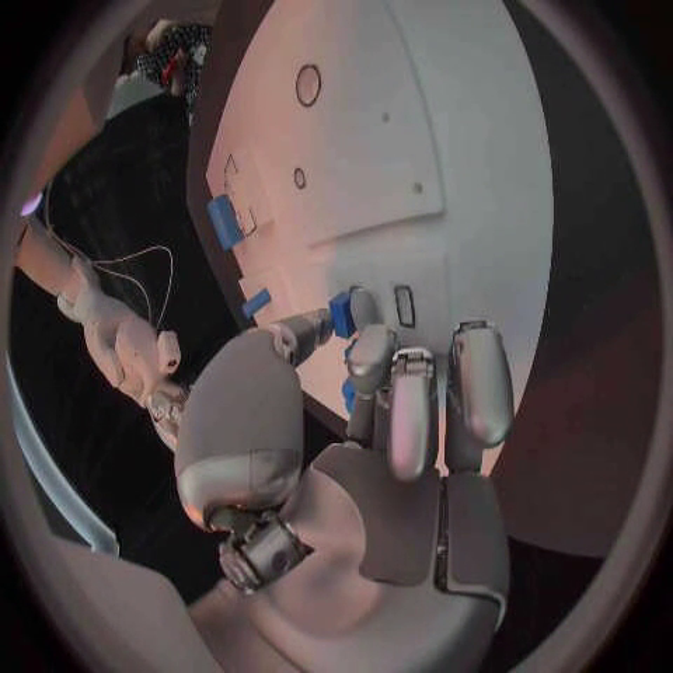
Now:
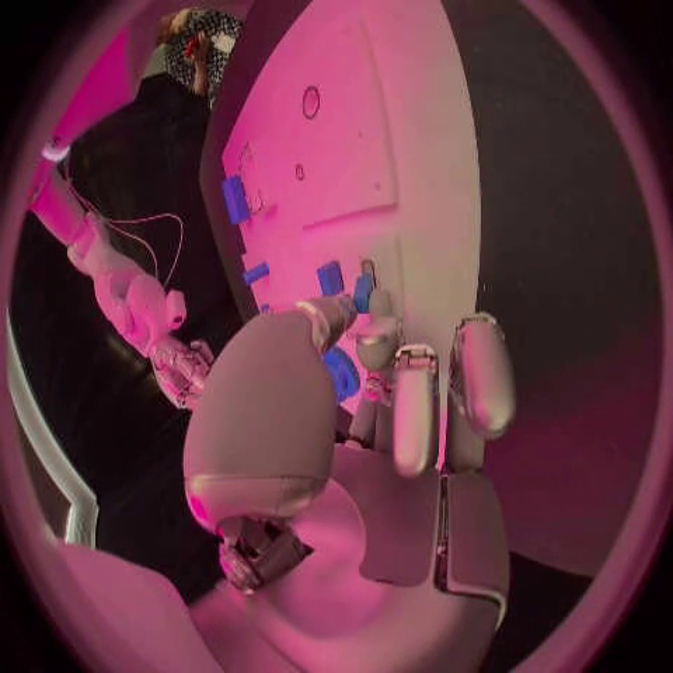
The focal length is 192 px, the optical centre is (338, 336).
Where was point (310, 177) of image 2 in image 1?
[314, 182]
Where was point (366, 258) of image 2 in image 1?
[401, 284]
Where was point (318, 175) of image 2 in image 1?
[327, 179]
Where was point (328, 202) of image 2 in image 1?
[343, 213]
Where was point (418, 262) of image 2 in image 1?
[472, 286]
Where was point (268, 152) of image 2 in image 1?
[257, 159]
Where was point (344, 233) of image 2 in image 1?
[366, 251]
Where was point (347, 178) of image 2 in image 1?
[369, 179]
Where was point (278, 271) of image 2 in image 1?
[281, 298]
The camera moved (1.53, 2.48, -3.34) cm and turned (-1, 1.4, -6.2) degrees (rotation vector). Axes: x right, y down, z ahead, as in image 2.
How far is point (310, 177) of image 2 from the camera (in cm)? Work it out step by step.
In image 1: (314, 182)
Lens distortion: too large to triangulate
Estimated depth ≈ 14.1 cm
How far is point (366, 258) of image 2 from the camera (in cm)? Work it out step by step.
In image 1: (401, 284)
Lens distortion: too large to triangulate
Estimated depth ≈ 14.1 cm
